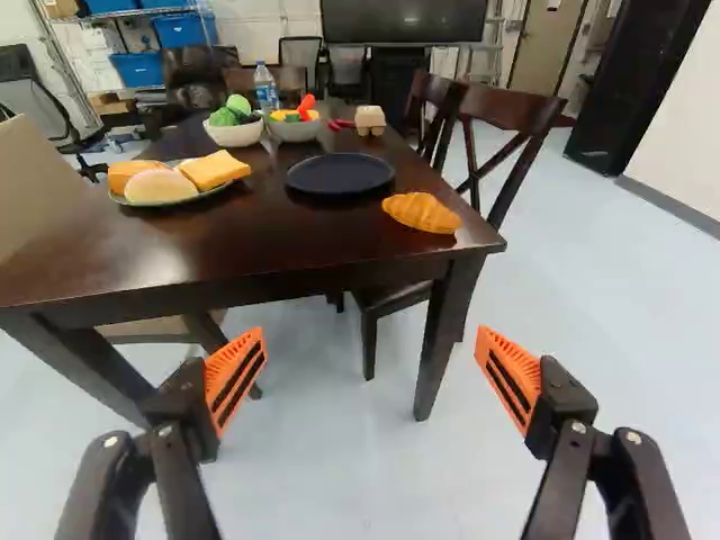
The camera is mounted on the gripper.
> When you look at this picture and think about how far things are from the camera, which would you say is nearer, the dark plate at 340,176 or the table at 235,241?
table
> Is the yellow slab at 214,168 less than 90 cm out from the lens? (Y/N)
Y
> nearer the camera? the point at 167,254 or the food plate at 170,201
point at 167,254
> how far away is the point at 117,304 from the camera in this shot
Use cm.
35.5
